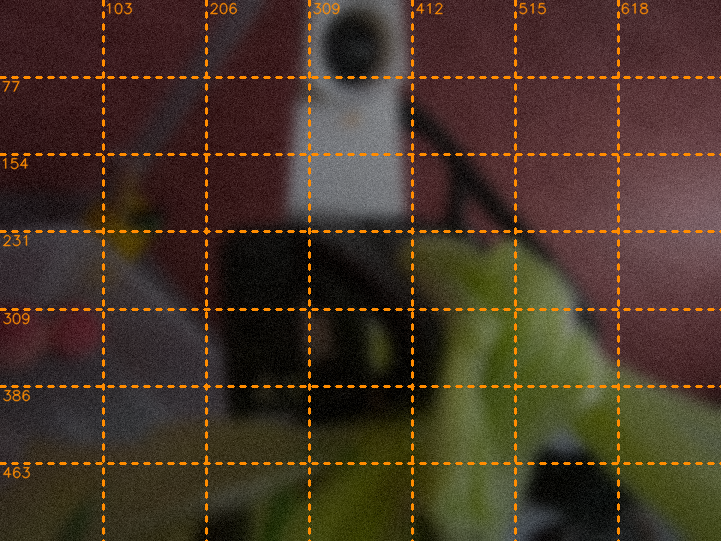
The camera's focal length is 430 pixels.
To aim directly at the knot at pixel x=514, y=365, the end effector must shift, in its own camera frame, up.
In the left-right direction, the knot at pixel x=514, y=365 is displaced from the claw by 32mm to the right.
